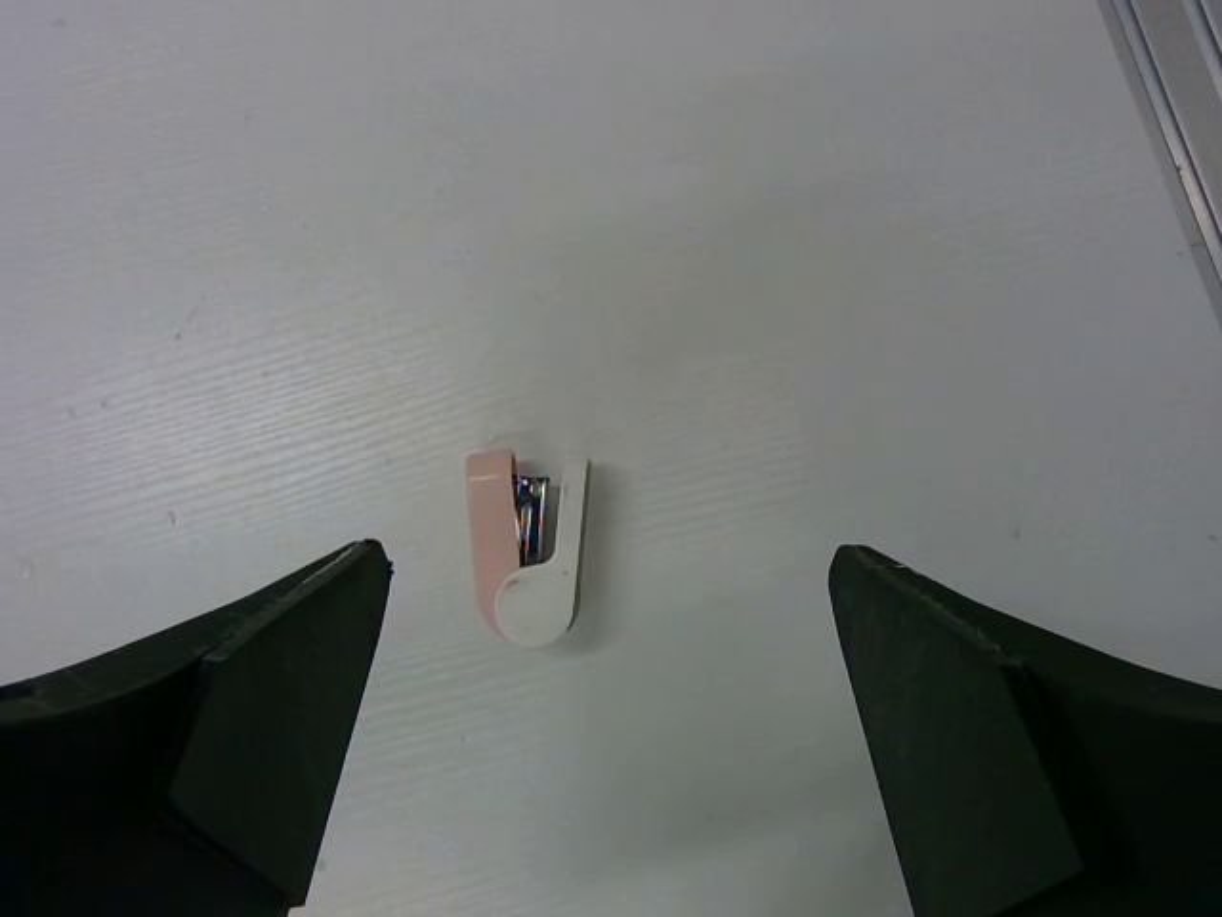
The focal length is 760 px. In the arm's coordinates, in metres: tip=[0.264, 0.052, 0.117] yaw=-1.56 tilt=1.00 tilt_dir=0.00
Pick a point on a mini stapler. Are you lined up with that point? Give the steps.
Mini stapler: at (529, 545)
Where the gripper would land if it went straight down: (605, 563)
Error right in the image: about -0.025 m
Error up in the image: about 0.006 m
Image right, in the arm's axes = (cos(yaw), sin(yaw)) = (cos(-1.56), sin(-1.56)) = (0.011, -1.000)
Image up, in the arm's axes = (-sin(yaw), cos(yaw)) = (1.000, 0.011)
Move = error right * image right + error up * image up = -0.025 * (0.011, -1.000) + 0.006 * (1.000, 0.011) = (0.006, 0.025) m
Goal = tip + move = (0.264, 0.052) + (0.006, 0.025) = (0.270, 0.077) m
Distance to move = sqrt(0.006^2 + 0.025^2) = 0.026 m
Lined up (within 0.02 m)? 0.026 >= 0.02, so no
